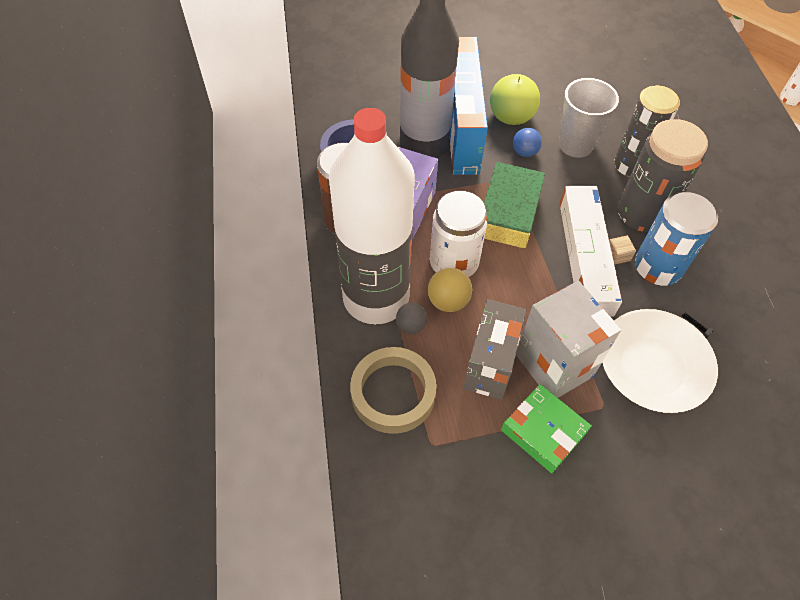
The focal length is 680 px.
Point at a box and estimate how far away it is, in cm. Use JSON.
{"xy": [590, 245], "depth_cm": 90.1}
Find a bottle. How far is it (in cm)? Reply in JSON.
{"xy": [373, 220], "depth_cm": 69.2}
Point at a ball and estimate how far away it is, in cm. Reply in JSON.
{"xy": [450, 289], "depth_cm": 84.2}
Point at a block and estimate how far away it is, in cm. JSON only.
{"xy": [622, 249], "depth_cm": 91.2}
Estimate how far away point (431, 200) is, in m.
0.98
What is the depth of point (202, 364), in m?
1.40
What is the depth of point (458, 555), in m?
0.73
